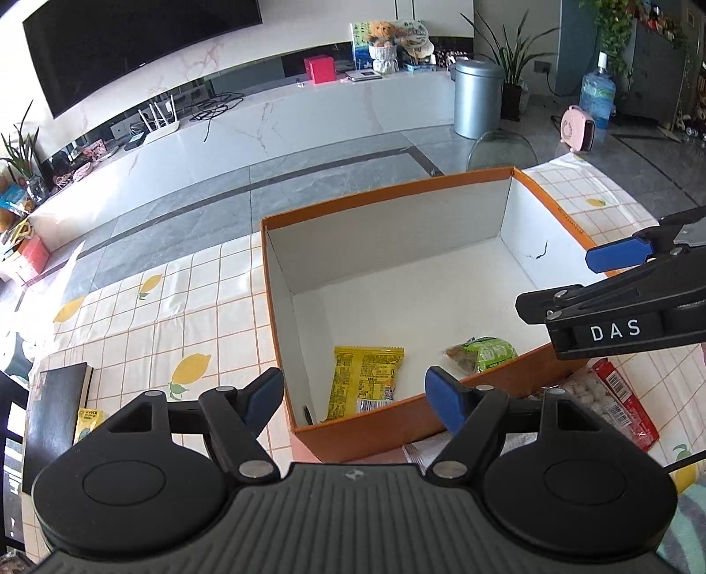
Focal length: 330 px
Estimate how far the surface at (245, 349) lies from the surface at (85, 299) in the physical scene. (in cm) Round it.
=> 36
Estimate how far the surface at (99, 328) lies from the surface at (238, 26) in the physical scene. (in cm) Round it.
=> 141
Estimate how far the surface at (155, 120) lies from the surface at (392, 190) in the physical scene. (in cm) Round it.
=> 160
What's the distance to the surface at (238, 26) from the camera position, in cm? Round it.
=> 103
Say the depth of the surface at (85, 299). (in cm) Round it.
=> 43
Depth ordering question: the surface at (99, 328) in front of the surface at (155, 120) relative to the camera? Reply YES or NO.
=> YES
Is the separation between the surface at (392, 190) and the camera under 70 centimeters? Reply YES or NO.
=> YES
